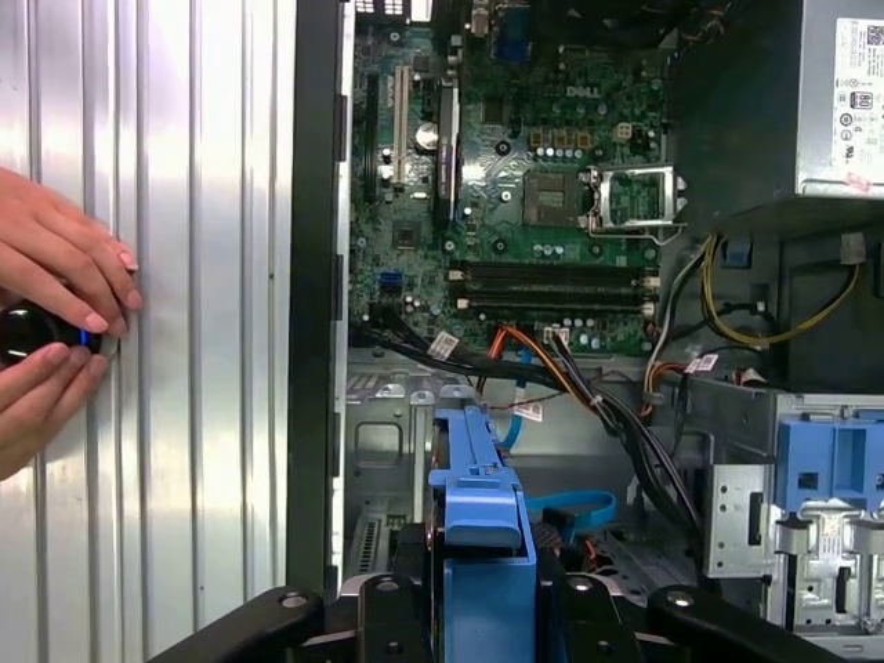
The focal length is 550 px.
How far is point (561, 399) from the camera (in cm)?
44.5
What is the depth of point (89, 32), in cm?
41.7
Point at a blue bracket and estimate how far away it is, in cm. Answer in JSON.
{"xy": [489, 587], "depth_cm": 12.6}
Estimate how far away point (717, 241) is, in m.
0.42
